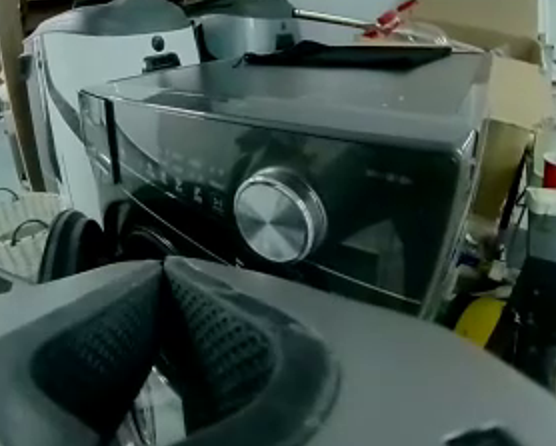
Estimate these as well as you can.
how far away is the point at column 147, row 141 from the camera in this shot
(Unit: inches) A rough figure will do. 12 inches.
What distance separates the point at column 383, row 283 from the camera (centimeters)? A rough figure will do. I'd estimate 21 centimeters.
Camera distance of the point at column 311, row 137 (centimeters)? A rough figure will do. That's 19 centimeters.
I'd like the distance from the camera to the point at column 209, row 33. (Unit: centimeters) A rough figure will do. 115 centimeters from the camera.
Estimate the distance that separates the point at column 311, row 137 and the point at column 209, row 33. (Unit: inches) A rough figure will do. Estimated: 50 inches.
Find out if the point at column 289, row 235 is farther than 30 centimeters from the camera No.
